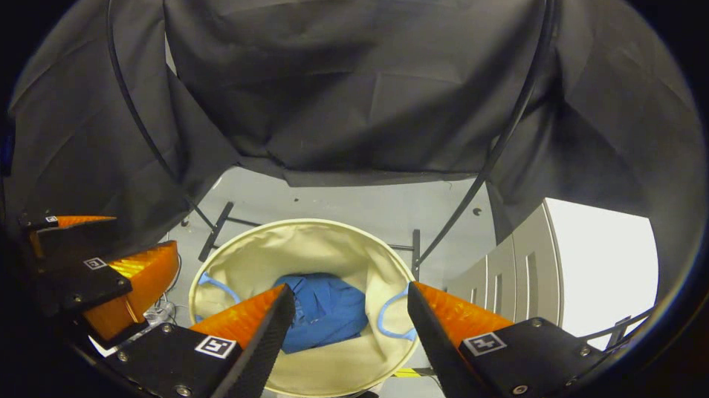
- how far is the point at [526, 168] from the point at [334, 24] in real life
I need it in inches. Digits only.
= 41.0
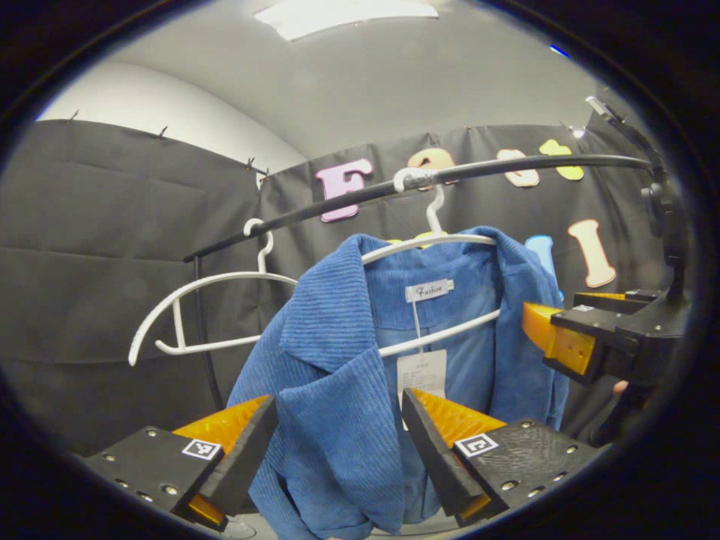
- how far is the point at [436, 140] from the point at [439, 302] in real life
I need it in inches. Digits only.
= 43.1
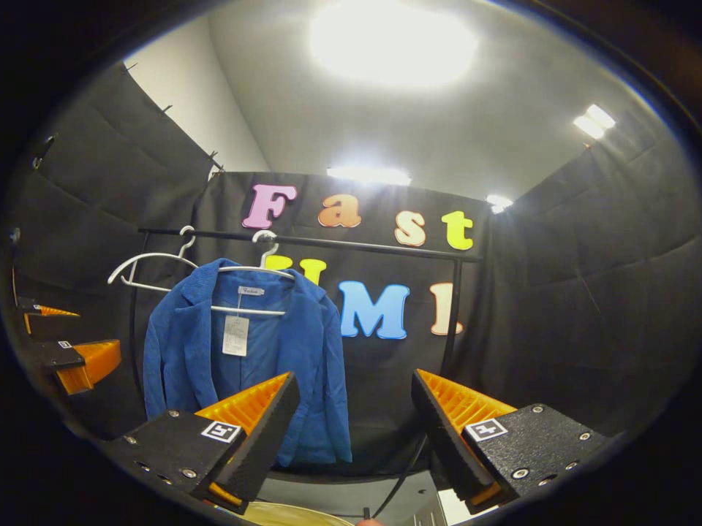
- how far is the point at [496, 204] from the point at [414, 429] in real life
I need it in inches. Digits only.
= 59.6
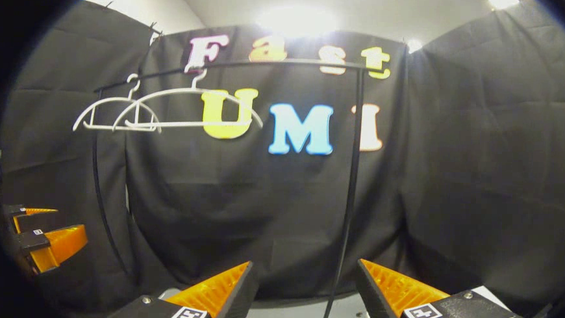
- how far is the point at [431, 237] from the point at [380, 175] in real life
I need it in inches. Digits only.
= 18.7
